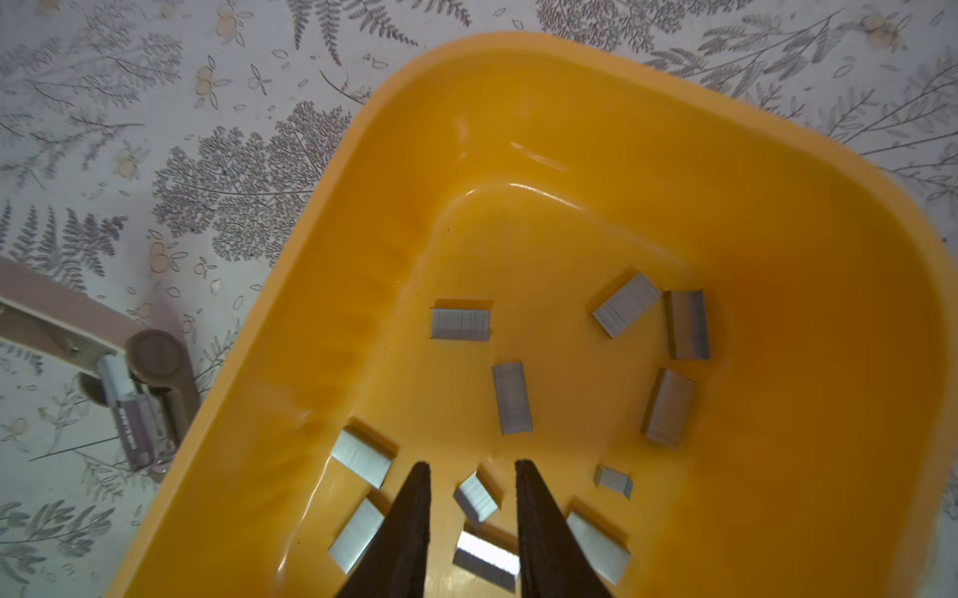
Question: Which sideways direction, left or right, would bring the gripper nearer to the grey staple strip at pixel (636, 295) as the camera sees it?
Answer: right

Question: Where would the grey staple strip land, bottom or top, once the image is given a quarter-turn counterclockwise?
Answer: top

